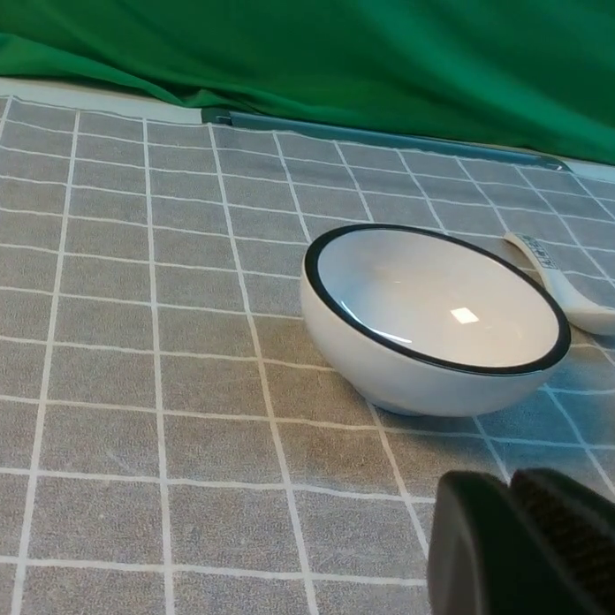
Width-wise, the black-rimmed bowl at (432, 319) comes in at 4.3in.
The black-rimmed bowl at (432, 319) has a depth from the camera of 14.8in.
